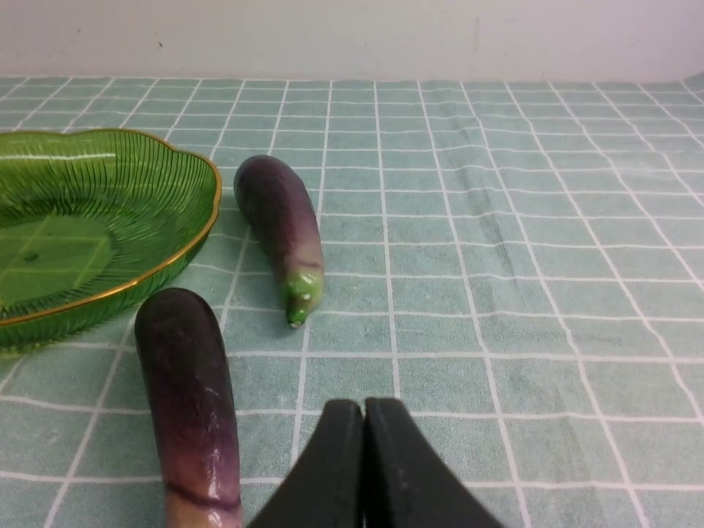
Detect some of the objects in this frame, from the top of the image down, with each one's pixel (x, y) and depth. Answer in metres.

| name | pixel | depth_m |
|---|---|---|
| purple eggplant | [276, 204] | 0.428 |
| purple eggplant | [180, 345] | 0.305 |

